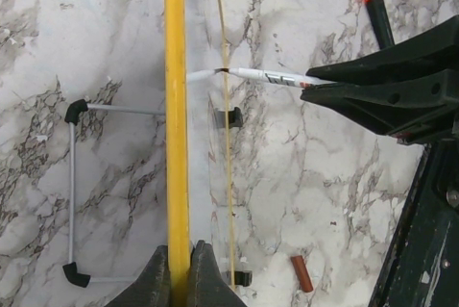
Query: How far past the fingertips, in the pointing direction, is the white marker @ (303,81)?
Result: 0.216m in the pointing direction.
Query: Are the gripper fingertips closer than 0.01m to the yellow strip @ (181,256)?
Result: No.
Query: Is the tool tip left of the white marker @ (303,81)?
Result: Yes.
